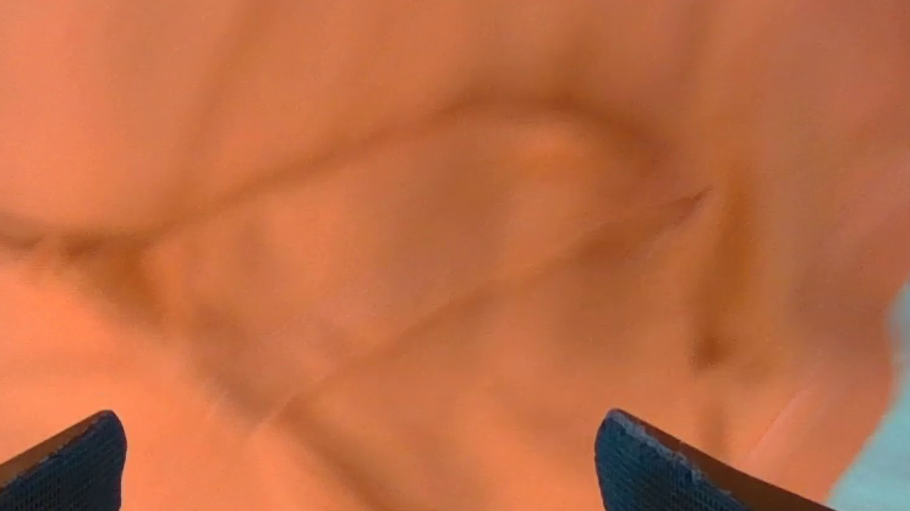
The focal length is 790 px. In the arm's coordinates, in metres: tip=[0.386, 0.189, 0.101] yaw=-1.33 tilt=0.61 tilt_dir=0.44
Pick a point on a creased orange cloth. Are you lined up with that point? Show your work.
Creased orange cloth: pixel (330, 161)
Going straight down, the gripper lands at: (409, 304)
Gap right in the picture ≈ -0.021 m
Gap up in the picture ≈ 0.040 m
Picture right, in the arm's axes = (cos(yaw), sin(yaw)) = (cos(-1.33), sin(-1.33)) = (0.238, -0.971)
Picture up, in the arm's axes = (-sin(yaw), cos(yaw)) = (0.971, 0.238)
Move = gap right * picture right + gap up * picture up = -0.021 * (0.238, -0.971) + 0.040 * (0.971, 0.238) = (0.034, 0.030) m
New position = tip + move = (0.386, 0.189) + (0.034, 0.030) = (0.420, 0.219) m
Distance to move = sqrt(0.034^2 + 0.030^2) = 0.045 m
Lined up (within 0.02 m)? 0.045 >= 0.02, so no
